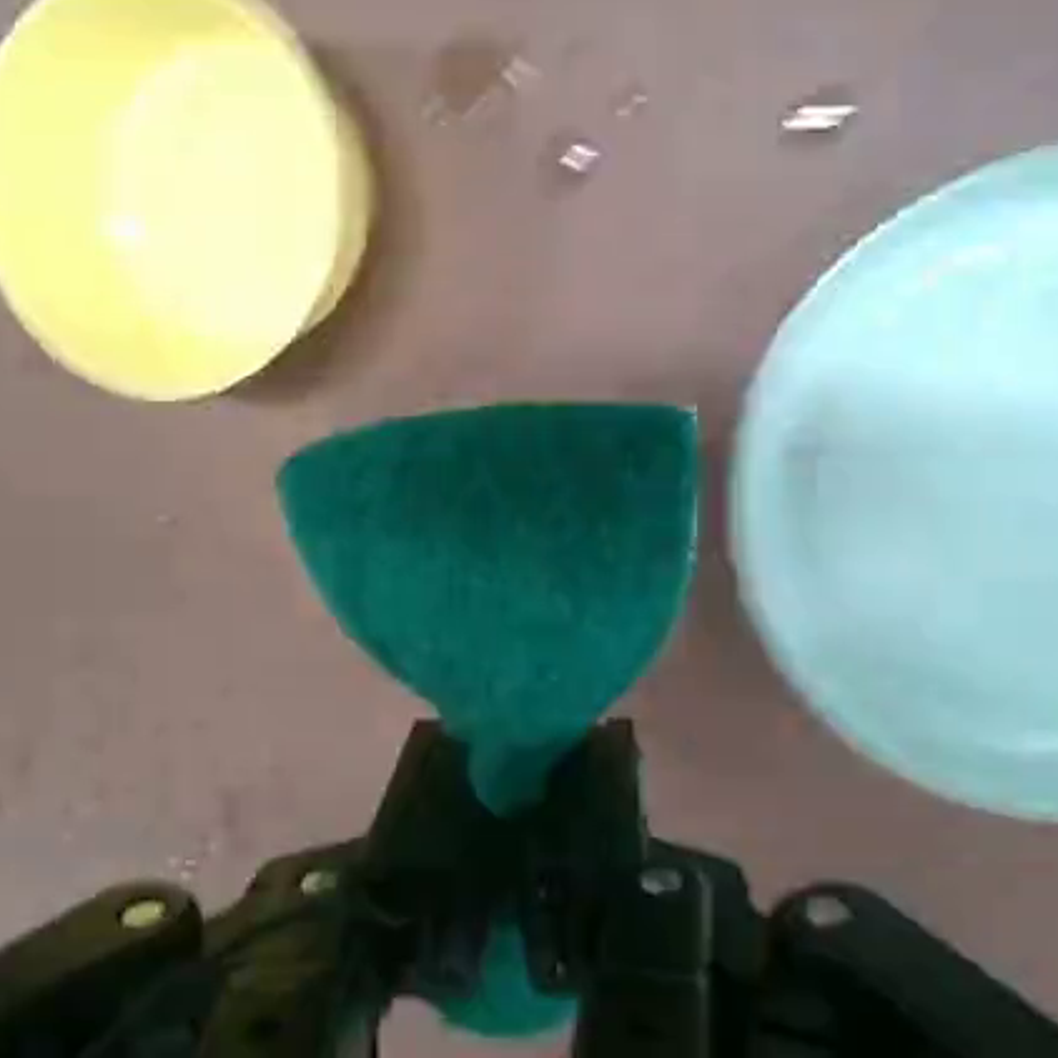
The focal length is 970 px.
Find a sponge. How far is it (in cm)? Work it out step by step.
Pixel: (502, 550)
Opposite edges: (329, 609), (680, 609)
Span in pixels = 680 - 329 = 351 px
True span ≈ 4.6 cm
Distance = focal length × true span / span in pixels = 970 × 4.6 / 351 = 12.7 cm
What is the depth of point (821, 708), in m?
0.286
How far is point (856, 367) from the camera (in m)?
0.277
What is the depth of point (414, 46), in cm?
29.1
